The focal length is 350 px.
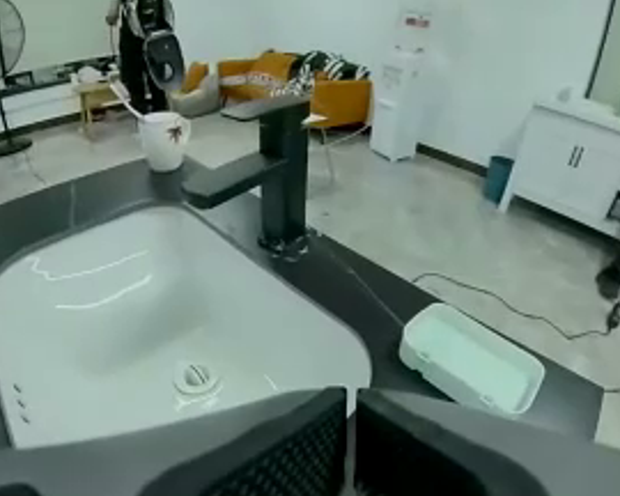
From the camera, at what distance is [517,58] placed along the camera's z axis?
78.18 inches

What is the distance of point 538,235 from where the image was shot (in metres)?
1.85

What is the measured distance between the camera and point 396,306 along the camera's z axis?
362mm

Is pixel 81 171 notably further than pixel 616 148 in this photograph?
Yes

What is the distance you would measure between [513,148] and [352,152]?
50.71 inches

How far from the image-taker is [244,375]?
0.39 meters

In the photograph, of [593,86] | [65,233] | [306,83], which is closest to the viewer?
[65,233]

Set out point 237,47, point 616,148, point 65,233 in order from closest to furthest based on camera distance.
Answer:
1. point 65,233
2. point 616,148
3. point 237,47

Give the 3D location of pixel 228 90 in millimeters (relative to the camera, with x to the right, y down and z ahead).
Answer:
(-942, -1740, 3637)

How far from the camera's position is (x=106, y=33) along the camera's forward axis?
3.27 meters

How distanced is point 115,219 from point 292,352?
0.34 metres

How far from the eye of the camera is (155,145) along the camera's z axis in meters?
0.58

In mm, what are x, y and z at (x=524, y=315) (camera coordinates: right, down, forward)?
(940, 315, 1345)

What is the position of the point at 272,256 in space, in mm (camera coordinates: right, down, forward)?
(-47, 10, 431)

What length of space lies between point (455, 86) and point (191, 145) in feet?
7.31

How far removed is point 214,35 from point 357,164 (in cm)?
276.5

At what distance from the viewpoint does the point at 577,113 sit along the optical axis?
1499 millimetres

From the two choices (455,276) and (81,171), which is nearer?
(455,276)

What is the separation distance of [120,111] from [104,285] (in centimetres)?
395.2

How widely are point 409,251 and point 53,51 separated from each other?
4191 mm

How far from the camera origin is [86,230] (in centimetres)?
47.0

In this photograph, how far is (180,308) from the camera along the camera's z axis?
1.639 feet
